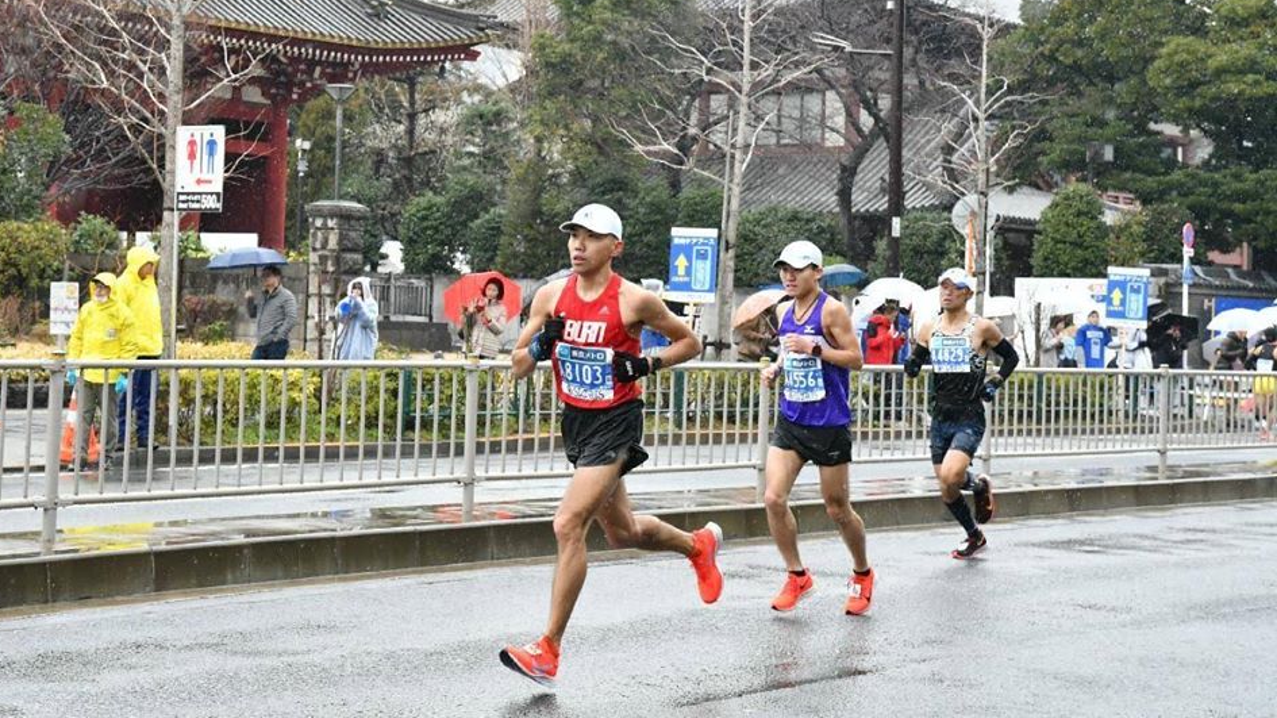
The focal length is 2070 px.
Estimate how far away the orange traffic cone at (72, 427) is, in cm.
1074.2
